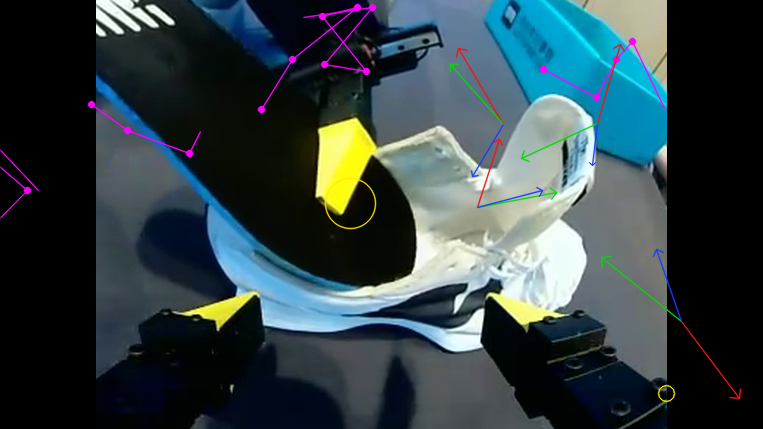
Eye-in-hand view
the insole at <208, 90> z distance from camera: 8.6 centimetres
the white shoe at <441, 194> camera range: 18.1 centimetres
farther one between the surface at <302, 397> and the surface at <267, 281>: the surface at <302, 397>
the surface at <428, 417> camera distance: 18.8 centimetres
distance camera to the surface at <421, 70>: 39.0 centimetres
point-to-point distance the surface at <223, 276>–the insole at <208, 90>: 15.7 centimetres
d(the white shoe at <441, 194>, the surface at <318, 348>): 13.2 centimetres
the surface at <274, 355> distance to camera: 18.8 centimetres
